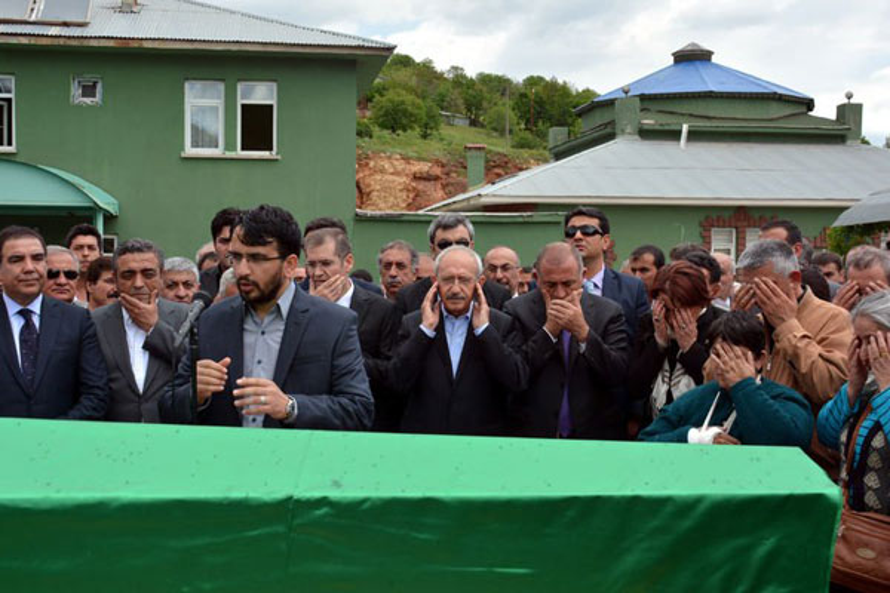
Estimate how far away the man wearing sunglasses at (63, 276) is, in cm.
569.1
